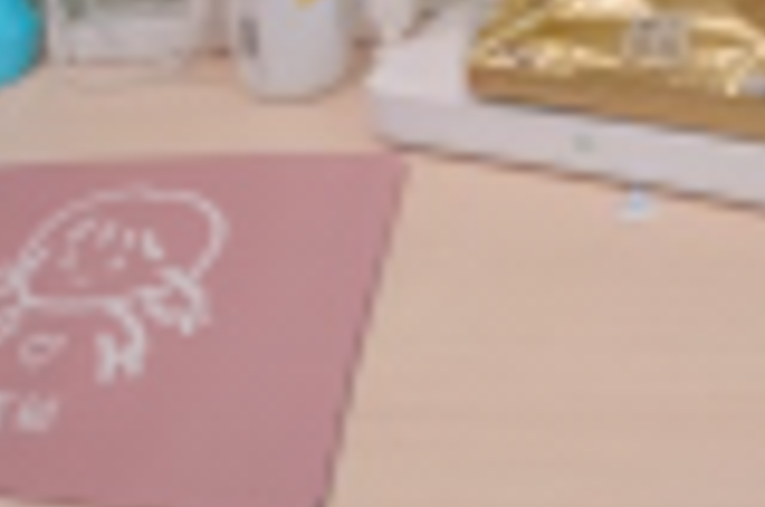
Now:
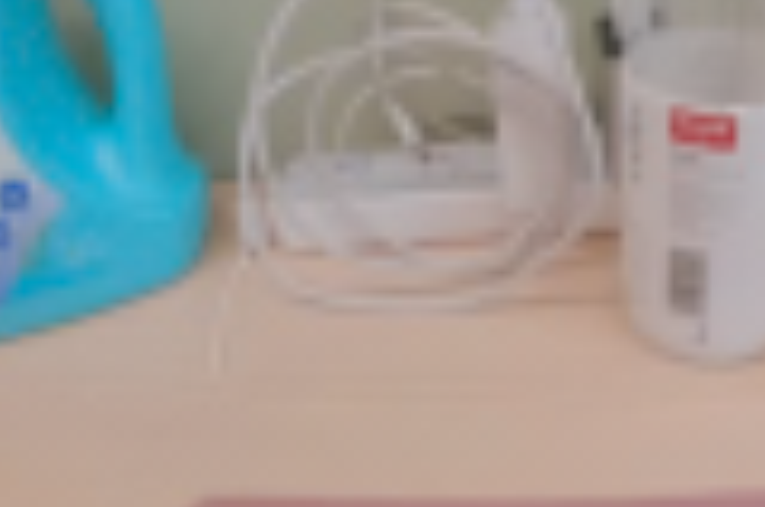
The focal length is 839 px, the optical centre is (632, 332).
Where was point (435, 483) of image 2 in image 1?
[96, 156]
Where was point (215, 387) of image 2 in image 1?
[8, 126]
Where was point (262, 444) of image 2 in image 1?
[20, 147]
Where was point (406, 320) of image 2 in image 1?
[123, 91]
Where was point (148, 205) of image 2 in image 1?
out of view
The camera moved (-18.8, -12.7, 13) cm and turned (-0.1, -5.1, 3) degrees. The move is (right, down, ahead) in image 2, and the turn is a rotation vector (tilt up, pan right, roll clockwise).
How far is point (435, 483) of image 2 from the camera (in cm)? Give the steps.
Same point in image 1: (96, 156)
Lens distortion: too large to triangulate
Depth by eye: about 26.0 cm
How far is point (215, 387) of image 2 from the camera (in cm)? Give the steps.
Same point in image 1: (8, 126)
Lens distortion: too large to triangulate
Depth by eye: about 29.2 cm
